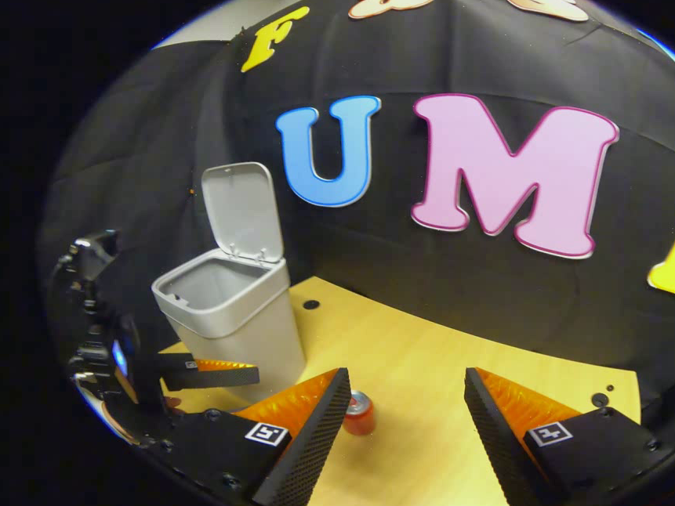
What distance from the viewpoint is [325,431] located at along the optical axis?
8.7 cm

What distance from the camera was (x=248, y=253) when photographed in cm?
47.3

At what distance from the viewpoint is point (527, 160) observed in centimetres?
28.6

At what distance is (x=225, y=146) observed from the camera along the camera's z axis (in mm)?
830

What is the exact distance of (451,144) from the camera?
365 mm

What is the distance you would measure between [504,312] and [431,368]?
0.223 m

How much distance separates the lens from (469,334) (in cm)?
55.5

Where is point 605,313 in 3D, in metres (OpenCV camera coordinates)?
(0.517, 0.133, 0.263)

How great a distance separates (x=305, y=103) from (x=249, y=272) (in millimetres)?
479

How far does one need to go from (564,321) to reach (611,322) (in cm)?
12.0

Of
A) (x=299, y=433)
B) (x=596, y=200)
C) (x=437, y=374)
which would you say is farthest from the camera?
(x=437, y=374)

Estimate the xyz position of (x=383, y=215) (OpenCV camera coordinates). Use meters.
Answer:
(0.100, -0.095, 0.546)

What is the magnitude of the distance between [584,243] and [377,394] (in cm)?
51.9

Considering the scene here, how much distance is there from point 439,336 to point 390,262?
25.7cm

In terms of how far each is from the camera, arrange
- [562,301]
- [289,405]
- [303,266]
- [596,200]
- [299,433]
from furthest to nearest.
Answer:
[303,266] → [562,301] → [596,200] → [289,405] → [299,433]

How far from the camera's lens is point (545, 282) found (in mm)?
349

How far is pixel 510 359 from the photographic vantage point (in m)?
0.442

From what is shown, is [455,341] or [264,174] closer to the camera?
[264,174]

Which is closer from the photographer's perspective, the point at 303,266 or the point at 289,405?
the point at 289,405

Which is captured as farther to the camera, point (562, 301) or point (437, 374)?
point (437, 374)

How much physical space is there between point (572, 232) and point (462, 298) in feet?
1.004

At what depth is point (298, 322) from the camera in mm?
697

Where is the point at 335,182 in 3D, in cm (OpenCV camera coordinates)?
(-1.2, -19.0, 58.5)
